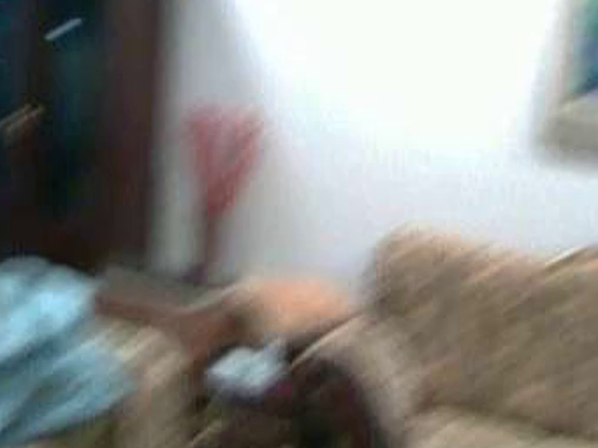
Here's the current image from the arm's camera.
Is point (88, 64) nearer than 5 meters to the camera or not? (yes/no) yes
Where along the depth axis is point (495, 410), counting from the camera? 2.11 meters
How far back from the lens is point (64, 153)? 2.69 meters
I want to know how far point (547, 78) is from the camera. 2.43 meters
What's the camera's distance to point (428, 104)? 2.59 meters
